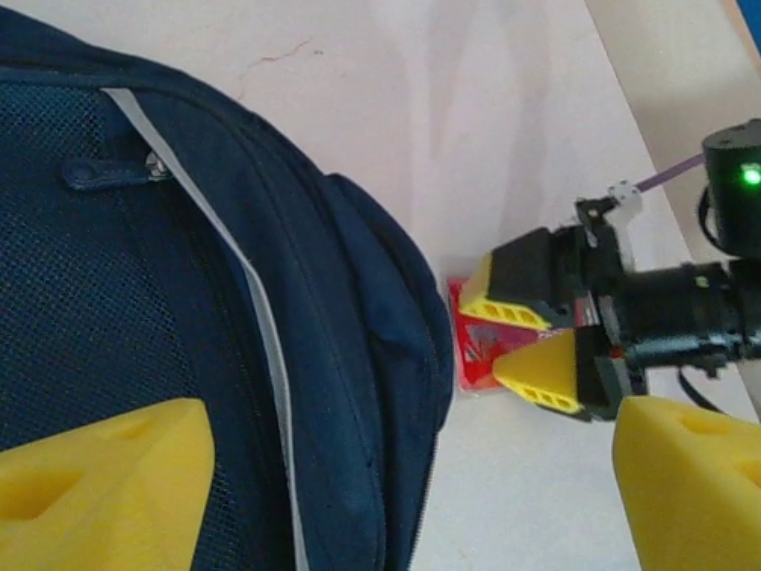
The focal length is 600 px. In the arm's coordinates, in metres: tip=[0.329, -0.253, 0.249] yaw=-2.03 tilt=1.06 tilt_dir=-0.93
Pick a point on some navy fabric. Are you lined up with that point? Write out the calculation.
Navy fabric: pixel (141, 321)
Going straight down, the gripper lands at: (88, 468)
Error right in the image ~ -0.009 m (measured parallel to the ground, though from here the point appears right of the landing spot)
Error up in the image ~ 0.046 m
Image right, in the arm's axes = (cos(yaw), sin(yaw)) = (cos(-2.03), sin(-2.03)) = (-0.443, -0.896)
Image up, in the arm's axes = (-sin(yaw), cos(yaw)) = (0.896, -0.443)
Move = error right * image right + error up * image up = -0.009 * (-0.443, -0.896) + 0.046 * (0.896, -0.443) = (0.045, -0.012) m
Goal = tip + move = (0.329, -0.253) + (0.045, -0.012) = (0.374, -0.265) m
Distance to move = sqrt(0.045**2 + (-0.012)**2) = 0.047 m
Lined up (within 0.02 m)? 0.047 >= 0.02, so no
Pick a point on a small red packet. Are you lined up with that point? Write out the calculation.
Small red packet: pixel (481, 340)
Going straight down, the gripper lands at: (88, 468)
Error right in the image ~ 0.234 m
Error up in the image ~ 0.084 m
Image right, in the arm's axes = (cos(yaw), sin(yaw)) = (cos(-2.03), sin(-2.03)) = (-0.443, -0.896)
Image up, in the arm's axes = (-sin(yaw), cos(yaw)) = (0.896, -0.443)
Move = error right * image right + error up * image up = 0.234 * (-0.443, -0.896) + 0.084 * (0.896, -0.443) = (-0.028, -0.247) m
Goal = tip + move = (0.329, -0.253) + (-0.028, -0.247) = (0.301, -0.500) m
Distance to move = sqrt((-0.028)**2 + (-0.247)**2) = 0.249 m
Lined up (within 0.02 m)? 0.249 >= 0.02, so no
